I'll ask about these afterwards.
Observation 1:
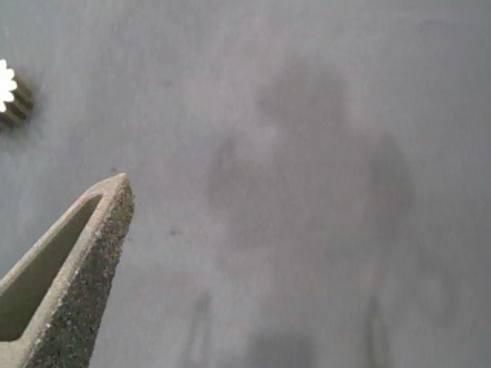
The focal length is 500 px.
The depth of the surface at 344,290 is 30.4 cm.
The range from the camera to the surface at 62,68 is 35.1 cm.
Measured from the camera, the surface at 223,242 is 31.6 cm away.
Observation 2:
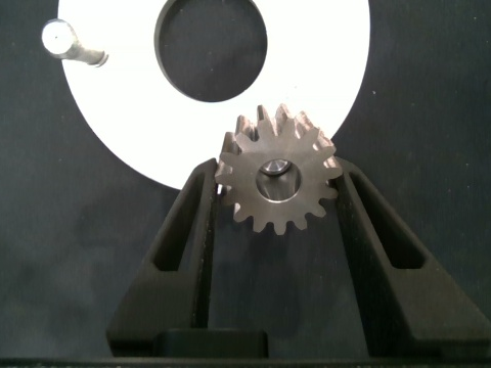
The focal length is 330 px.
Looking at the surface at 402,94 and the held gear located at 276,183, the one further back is the surface at 402,94.
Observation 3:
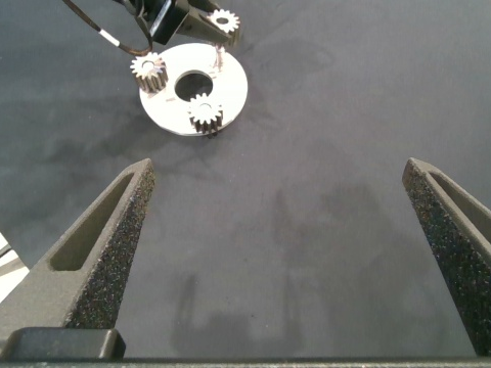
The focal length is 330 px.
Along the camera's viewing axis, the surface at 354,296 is 35.3 cm out.
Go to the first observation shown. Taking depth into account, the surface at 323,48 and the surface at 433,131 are 9.5 cm apart.
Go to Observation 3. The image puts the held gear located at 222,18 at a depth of 37.6 cm.
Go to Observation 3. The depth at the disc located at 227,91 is 42.4 cm.
